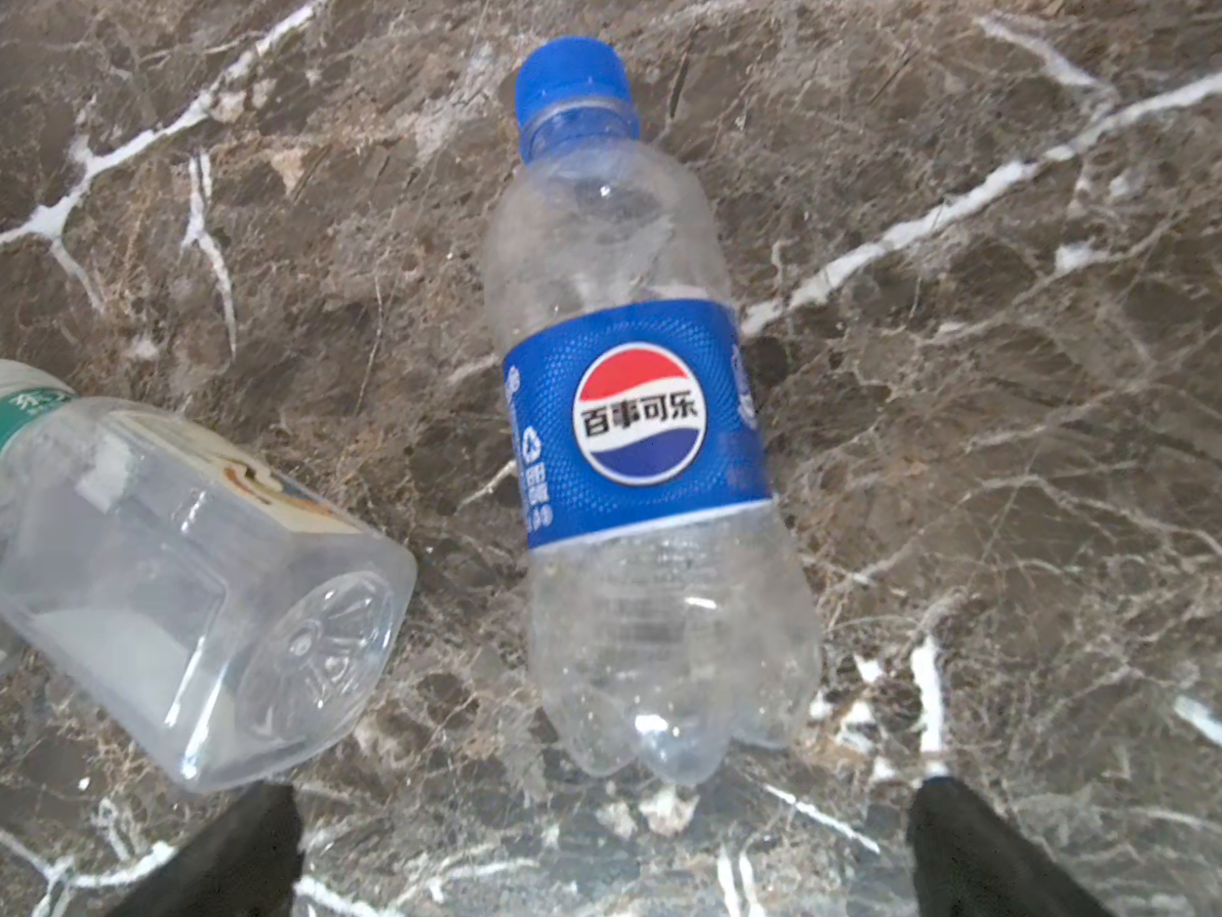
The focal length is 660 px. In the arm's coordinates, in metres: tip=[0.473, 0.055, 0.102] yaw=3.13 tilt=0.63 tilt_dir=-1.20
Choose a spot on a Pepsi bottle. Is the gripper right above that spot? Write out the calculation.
Pepsi bottle: at (673, 625)
Where the gripper would land: (639, 741)
Gap right in the picture ≈ 0.008 m
Gap up in the picture ≈ 0.021 m
Picture right, in the arm's axes = (cos(yaw), sin(yaw)) = (cos(3.13), sin(3.13)) = (-1.000, 0.012)
Picture up, in the arm's axes = (-sin(yaw), cos(yaw)) = (-0.012, -1.000)
Move = gap right × picture right + gap up × picture up = 0.008 × (-1.000, 0.012) + 0.021 × (-0.012, -1.000) = (-0.008, -0.021) m
Goal = tip + move = (0.473, 0.055) + (-0.008, -0.021) = (0.465, 0.034) m
Distance to move = √((-0.008)² + (-0.021)²) = 0.022 m
Lined up (within 0.02 m)? 0.022 ≥ 0.02, so no
